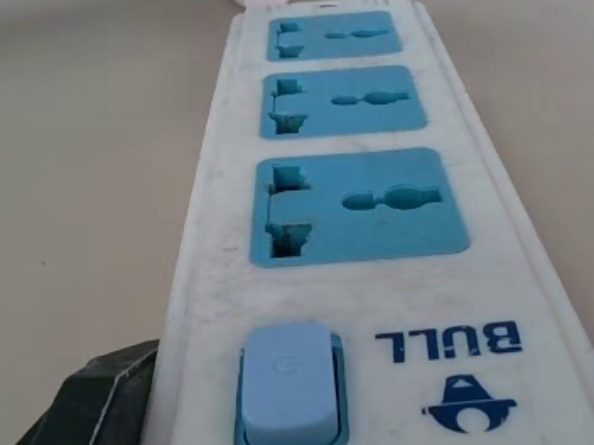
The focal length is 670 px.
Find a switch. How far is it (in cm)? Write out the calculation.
Location: (287, 403)
Edge pixels: (242, 391), (336, 386)
Span in the image = sqrt((336 - 242)^2 + (391 - 386)^2) = 94 px
Real span ≈ 1.0 cm
Distance from the camera = focal length * real span / span in the image = 670 * 1.0 / 94 = 7.1 cm
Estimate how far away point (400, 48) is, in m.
0.168
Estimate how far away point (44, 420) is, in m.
0.070
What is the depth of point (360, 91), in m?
0.145
